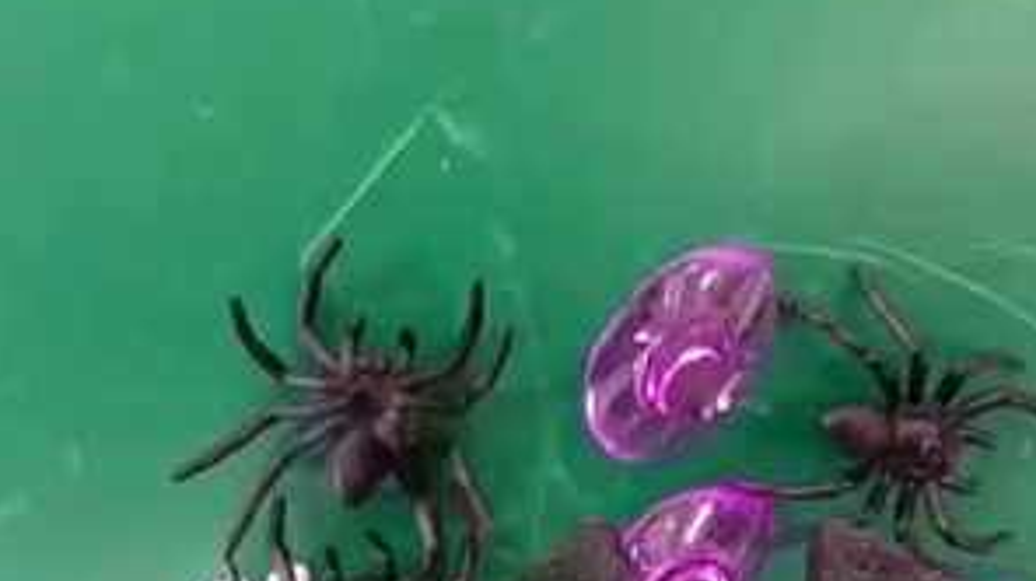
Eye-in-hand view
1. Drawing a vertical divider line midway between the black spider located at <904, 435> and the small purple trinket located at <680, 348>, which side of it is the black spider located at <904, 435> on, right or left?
right
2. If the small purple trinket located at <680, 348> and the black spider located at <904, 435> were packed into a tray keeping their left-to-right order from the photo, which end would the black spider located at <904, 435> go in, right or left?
right
